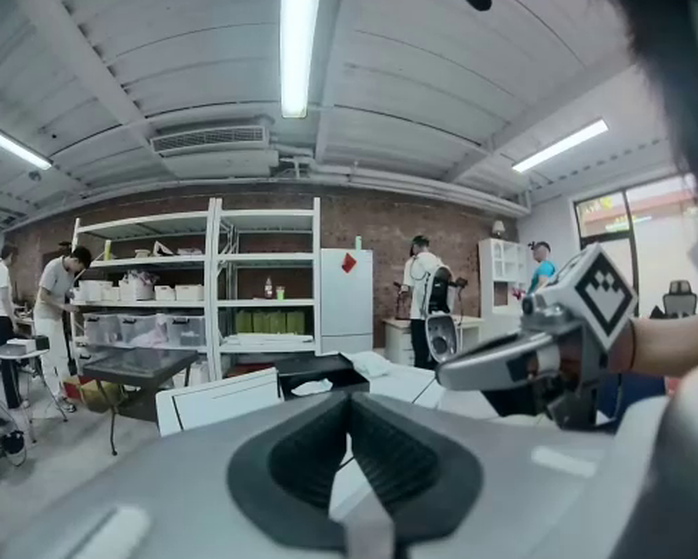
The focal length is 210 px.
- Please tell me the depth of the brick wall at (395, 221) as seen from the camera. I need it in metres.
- Estimated at 2.93m.
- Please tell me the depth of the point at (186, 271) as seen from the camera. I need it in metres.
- Estimated at 2.20m.
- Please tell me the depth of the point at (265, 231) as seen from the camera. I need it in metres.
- Estimated at 2.47m.
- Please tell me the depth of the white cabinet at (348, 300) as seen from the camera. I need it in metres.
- Estimated at 2.04m.
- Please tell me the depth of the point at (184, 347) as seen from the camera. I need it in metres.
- Estimated at 1.60m.
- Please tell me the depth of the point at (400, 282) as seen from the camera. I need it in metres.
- Estimated at 2.88m.
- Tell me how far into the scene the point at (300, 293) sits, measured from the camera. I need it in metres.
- Depth: 2.55m.
